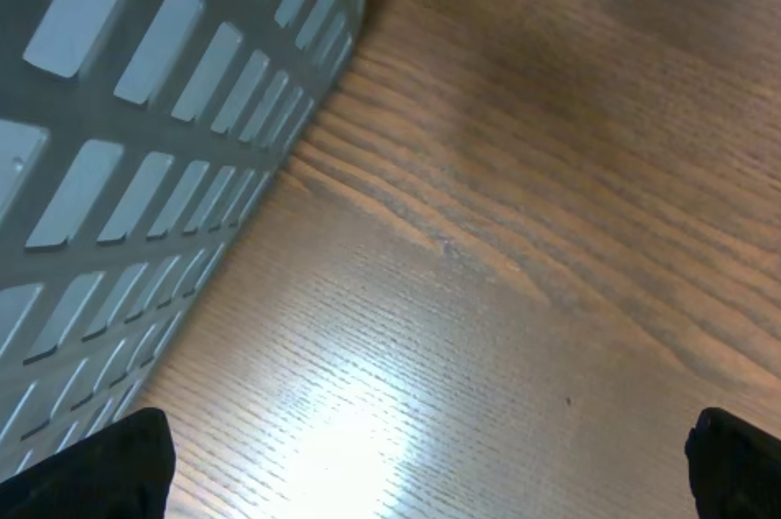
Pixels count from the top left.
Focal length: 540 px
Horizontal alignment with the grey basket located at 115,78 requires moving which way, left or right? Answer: Going by the photo, left.
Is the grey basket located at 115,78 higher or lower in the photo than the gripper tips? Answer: In the photo, the grey basket located at 115,78 appears higher than the gripper tips.
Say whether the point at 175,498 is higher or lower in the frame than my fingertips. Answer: In the frame, the point at 175,498 appears lower than the fingertips.
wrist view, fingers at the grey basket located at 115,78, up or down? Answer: Move the hand up.
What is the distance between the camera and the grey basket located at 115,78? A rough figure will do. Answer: Roughly 0.10 m.
